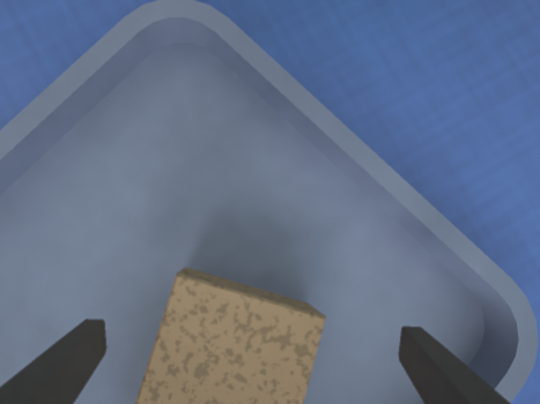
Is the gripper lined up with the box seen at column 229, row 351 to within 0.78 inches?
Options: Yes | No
Yes
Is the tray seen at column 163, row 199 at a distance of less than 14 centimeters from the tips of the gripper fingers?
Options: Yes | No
Yes
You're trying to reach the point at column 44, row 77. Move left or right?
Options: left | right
left
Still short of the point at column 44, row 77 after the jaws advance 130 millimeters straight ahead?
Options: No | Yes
No
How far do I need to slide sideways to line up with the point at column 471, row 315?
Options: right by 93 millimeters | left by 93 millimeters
right by 93 millimeters
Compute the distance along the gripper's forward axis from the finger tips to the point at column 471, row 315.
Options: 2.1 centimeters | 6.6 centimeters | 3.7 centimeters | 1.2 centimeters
3.7 centimeters
